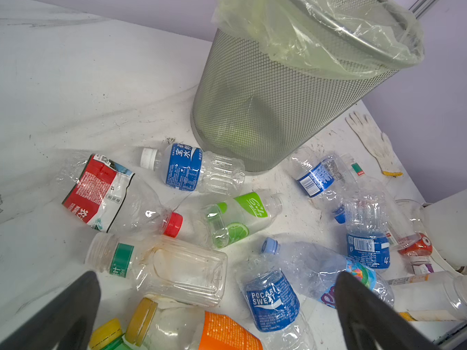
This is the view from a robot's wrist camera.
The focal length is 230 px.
Measured from the gripper's fingertips, which is farther: the orange label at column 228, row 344 or the crushed red-labelled bottle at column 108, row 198?
crushed red-labelled bottle

Which vertical direction in the image should the gripper move in to avoid contact with the yellow cap at column 139, row 326?
up

Would a person carrying the orange label over to the yellow cap at column 139, row 326 have to move it toward the right or the left side of the photo?
left

Is 15 cm of forward travel too little to carry the fingertips to the point where they line up with the yellow cap at column 139, row 326?
no

